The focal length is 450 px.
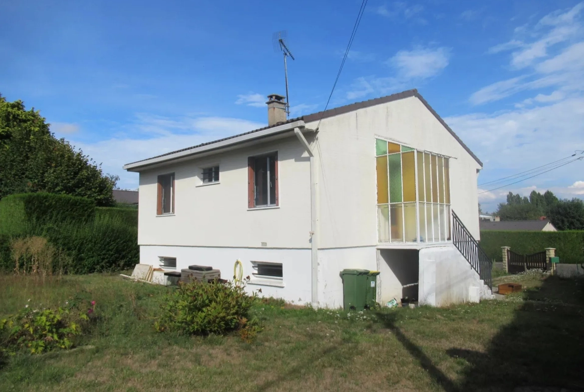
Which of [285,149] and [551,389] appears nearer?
[551,389]

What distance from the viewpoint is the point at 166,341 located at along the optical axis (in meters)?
6.57

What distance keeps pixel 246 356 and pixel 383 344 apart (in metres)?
2.18

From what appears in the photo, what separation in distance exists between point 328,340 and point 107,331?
11.3 ft

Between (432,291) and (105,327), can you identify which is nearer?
(105,327)

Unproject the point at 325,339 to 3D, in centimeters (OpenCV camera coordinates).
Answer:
(53, 230, 716)

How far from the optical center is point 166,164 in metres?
14.3

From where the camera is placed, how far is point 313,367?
5.77m

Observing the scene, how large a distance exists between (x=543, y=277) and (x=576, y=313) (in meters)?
10.3

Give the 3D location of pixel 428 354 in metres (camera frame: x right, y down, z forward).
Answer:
(1.96, 2.28, 6.42)

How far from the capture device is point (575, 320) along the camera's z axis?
9320 millimetres

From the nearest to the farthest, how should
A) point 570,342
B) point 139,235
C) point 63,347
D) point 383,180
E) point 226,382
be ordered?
point 226,382, point 63,347, point 570,342, point 383,180, point 139,235

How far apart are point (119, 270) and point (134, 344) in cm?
1123

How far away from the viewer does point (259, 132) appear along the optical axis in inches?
409

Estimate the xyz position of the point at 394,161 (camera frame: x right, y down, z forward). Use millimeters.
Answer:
(2642, -900, 11523)

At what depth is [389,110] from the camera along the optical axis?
40.4 ft

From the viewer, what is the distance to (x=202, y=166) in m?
13.0

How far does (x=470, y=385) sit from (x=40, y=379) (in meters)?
4.90

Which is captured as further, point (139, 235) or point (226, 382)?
point (139, 235)

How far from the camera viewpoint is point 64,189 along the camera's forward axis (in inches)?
784

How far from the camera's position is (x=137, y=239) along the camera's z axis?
58.4ft

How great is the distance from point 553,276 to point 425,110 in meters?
10.9

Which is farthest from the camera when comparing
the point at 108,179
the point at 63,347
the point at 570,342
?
the point at 108,179
